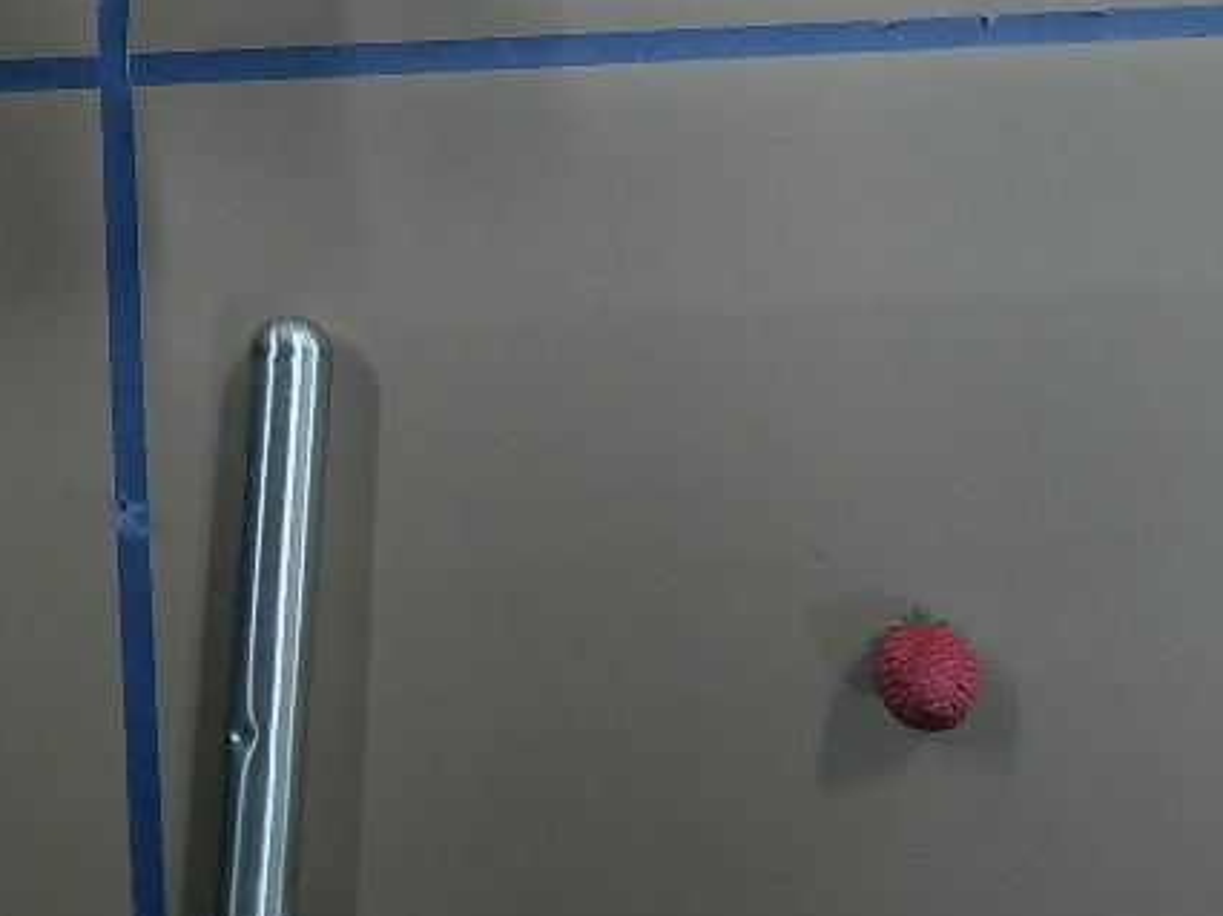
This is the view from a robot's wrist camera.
Input: A tool is carried from the metal rod at x=265, y=742 straight over to the berry at x=928, y=673. Does it head right or left in the picture?
Output: Right
Input: To move the metal rod at x=265, y=742 to the centre of the picture, should it be slid right or left?
Output: Right
Input: Imagine wiping the image blank with a sideways stroke beginning at the left border. Does the berry at x=928, y=673 vanish ahead of the centre point?
Output: No
